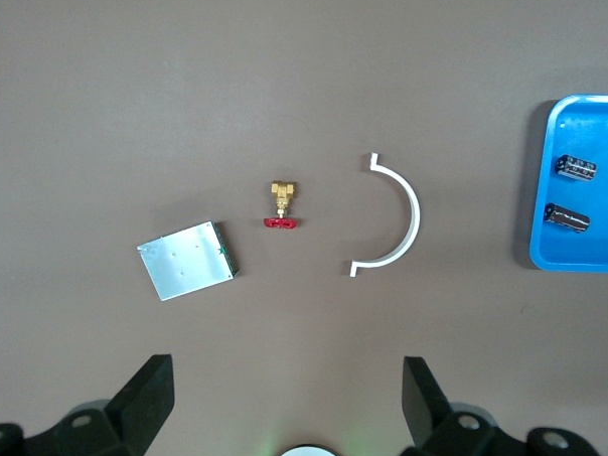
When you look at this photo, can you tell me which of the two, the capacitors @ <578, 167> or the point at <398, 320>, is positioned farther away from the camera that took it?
I think the point at <398, 320>.
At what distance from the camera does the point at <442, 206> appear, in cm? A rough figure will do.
About 62 cm.
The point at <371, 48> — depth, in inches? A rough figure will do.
Its depth is about 23 in.
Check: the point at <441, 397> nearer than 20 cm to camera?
Yes
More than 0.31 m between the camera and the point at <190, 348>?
Yes
